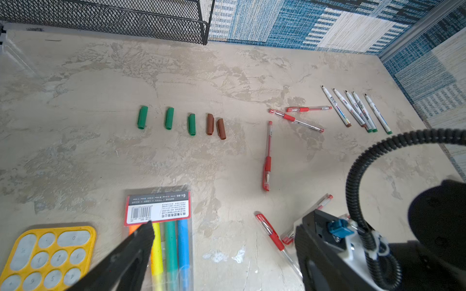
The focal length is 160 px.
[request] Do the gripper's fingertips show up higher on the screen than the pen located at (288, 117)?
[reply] No.
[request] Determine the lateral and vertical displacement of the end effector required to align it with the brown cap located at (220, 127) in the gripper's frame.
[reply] Left 9 millimeters; down 39 millimeters.
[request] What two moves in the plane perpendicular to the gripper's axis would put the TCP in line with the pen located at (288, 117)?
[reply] Right 153 millimeters; down 41 millimeters.
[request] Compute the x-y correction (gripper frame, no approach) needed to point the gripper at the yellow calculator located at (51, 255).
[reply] Left 214 millimeters; down 120 millimeters.
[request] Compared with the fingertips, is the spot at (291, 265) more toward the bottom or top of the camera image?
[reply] Bottom.
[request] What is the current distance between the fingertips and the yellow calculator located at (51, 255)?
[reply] 252 millimeters.
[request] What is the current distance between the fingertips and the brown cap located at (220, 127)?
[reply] 250 millimeters.
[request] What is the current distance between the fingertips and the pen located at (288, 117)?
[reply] 349 millimeters.
